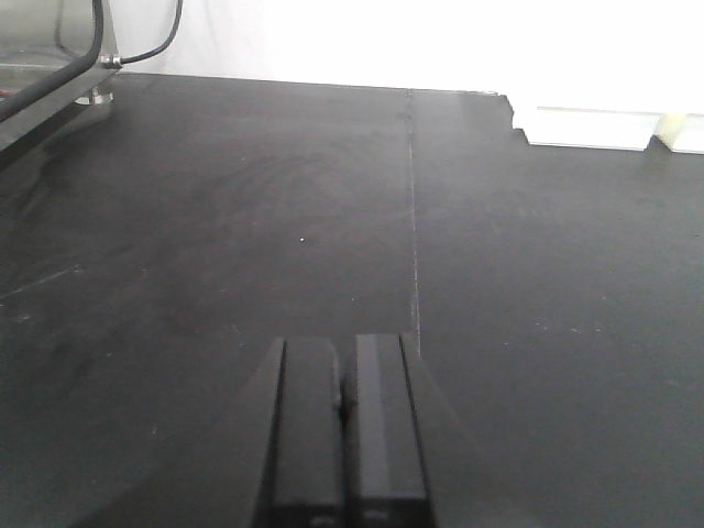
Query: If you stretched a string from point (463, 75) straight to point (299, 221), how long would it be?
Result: 17.4 inches
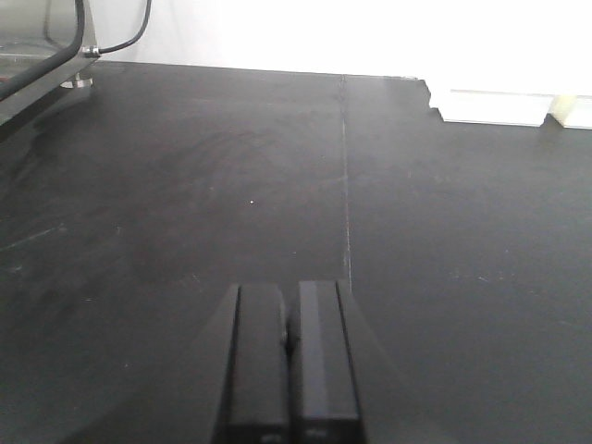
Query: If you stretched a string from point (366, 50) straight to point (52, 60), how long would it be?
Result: 19.1 inches
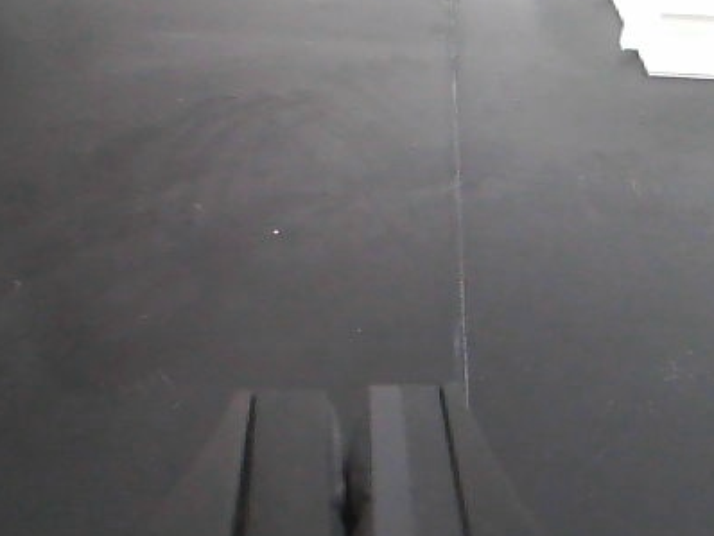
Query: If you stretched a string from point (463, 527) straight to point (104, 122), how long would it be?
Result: 19.7 inches
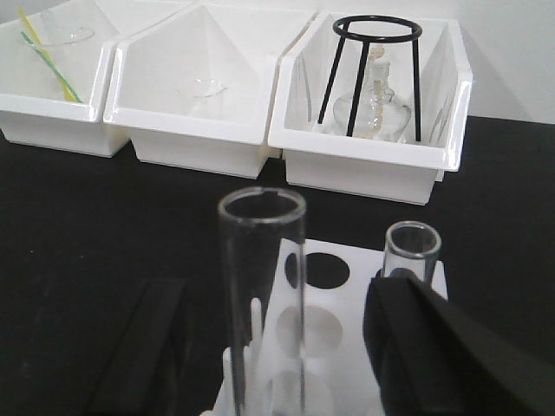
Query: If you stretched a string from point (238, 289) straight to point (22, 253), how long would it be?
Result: 11.5 inches
